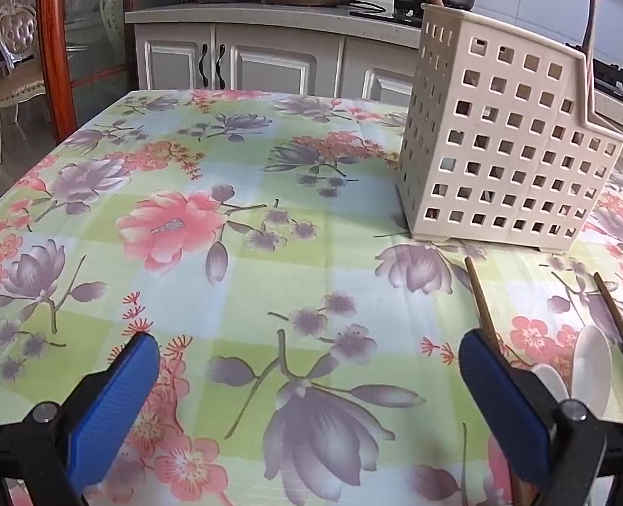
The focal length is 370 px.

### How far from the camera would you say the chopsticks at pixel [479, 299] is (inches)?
About 7.9 inches

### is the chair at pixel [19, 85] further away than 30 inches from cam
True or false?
True

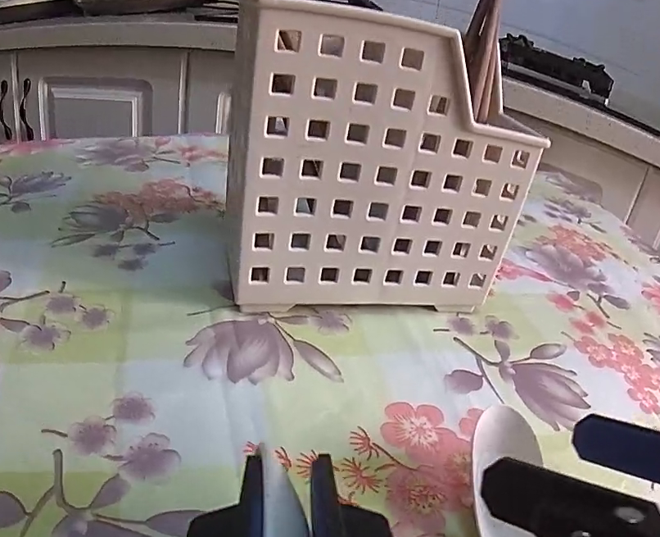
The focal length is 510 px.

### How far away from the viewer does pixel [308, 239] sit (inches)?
About 9.3 inches

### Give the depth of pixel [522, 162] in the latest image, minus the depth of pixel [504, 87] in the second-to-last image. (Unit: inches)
2.9 inches

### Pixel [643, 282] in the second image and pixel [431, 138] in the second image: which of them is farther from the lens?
Pixel [643, 282] in the second image

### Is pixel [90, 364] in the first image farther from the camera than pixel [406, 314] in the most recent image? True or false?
False

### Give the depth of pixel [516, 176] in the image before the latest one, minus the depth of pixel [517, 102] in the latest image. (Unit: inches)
-18.2 inches

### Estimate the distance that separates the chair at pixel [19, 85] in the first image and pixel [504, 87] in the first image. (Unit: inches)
About 100.3 inches

